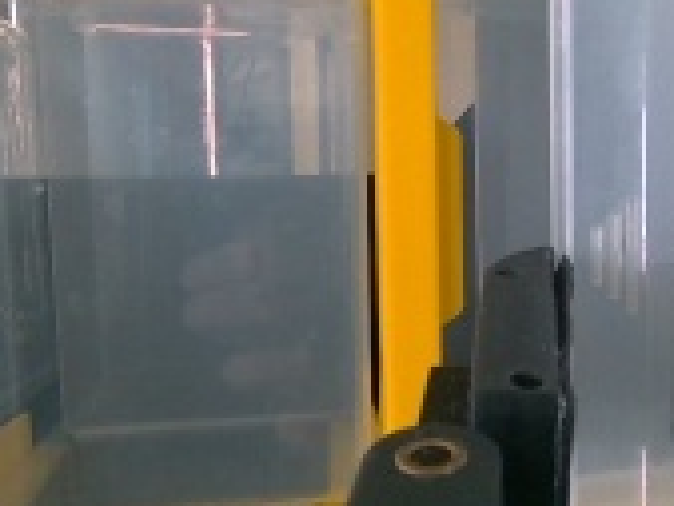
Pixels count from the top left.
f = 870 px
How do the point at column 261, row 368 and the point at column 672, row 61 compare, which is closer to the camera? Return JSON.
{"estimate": "point at column 672, row 61"}
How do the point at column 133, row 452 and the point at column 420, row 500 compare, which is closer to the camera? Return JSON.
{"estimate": "point at column 420, row 500"}
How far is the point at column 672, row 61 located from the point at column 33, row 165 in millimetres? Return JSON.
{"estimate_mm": 132}
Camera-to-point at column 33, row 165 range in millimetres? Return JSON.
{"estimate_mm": 178}
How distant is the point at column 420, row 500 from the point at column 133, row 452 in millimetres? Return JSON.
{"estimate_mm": 128}
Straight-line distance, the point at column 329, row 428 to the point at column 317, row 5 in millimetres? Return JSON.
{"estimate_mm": 85}
